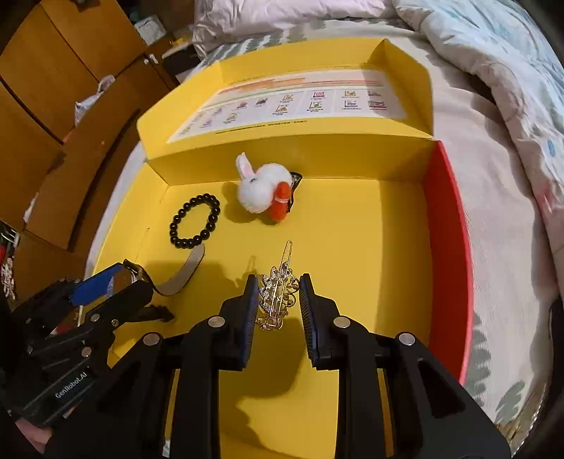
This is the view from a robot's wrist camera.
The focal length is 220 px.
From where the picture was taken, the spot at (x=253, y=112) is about 9 inches away.
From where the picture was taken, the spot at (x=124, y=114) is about 29 inches away.
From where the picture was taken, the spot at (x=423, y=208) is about 6 inches away.
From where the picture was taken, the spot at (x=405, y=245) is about 6 inches away.
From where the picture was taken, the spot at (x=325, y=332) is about 3 inches away.
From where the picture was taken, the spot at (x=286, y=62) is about 12 inches away.
